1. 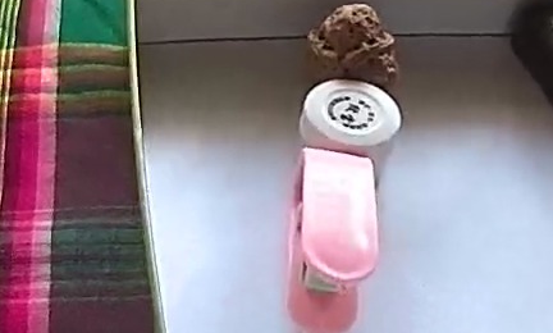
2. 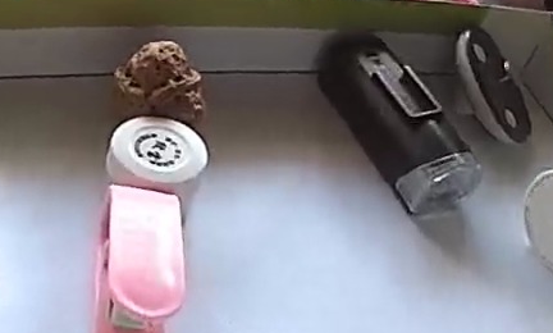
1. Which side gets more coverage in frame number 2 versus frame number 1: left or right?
Right.
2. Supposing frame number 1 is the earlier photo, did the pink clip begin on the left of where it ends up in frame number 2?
No.
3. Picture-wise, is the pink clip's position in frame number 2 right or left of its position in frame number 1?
Left.
